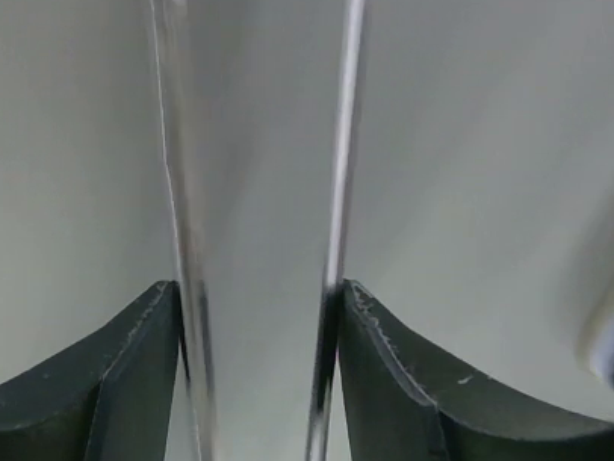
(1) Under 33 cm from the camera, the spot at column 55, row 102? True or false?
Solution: True
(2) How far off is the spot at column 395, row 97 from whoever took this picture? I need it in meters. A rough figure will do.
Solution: Roughly 0.19 m
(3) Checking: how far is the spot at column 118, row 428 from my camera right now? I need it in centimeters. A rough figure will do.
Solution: Roughly 9 cm
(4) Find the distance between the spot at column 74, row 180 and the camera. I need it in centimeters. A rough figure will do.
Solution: Roughly 19 cm
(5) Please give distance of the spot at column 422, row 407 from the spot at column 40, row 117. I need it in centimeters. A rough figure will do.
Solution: Roughly 16 cm
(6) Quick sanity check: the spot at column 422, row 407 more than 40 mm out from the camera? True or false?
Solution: True
